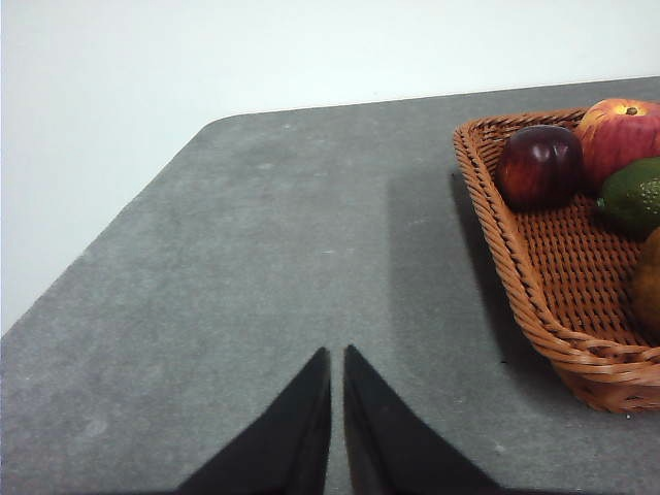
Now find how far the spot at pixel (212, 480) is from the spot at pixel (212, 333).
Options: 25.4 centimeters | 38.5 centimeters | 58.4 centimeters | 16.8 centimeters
25.4 centimeters
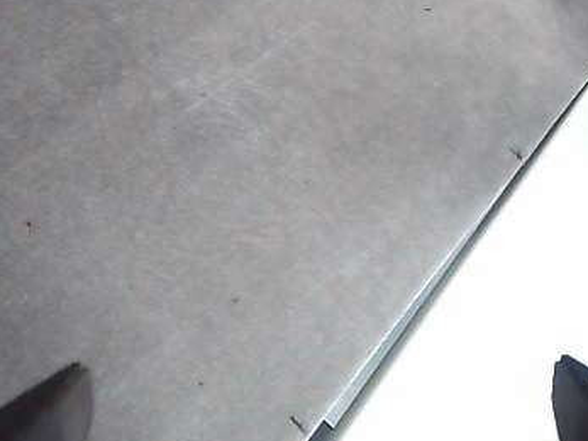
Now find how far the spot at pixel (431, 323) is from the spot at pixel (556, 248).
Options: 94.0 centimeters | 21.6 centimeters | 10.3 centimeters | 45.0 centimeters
10.3 centimeters
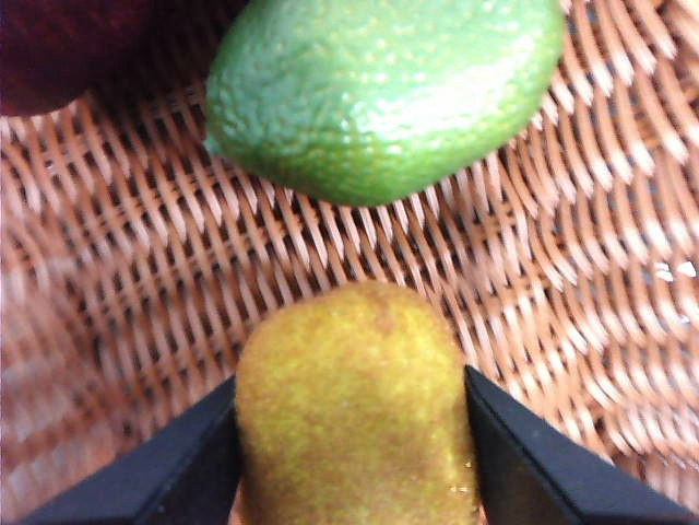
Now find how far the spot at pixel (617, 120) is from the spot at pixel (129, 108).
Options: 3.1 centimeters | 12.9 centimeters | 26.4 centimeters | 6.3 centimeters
12.9 centimeters
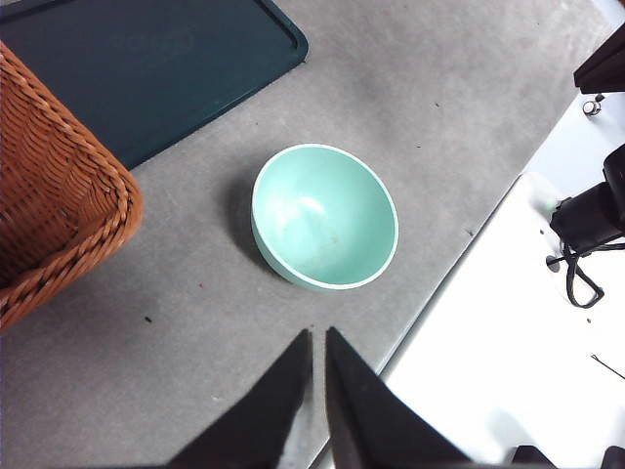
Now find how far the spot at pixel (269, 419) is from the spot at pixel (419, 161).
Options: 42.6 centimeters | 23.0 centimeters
42.6 centimeters
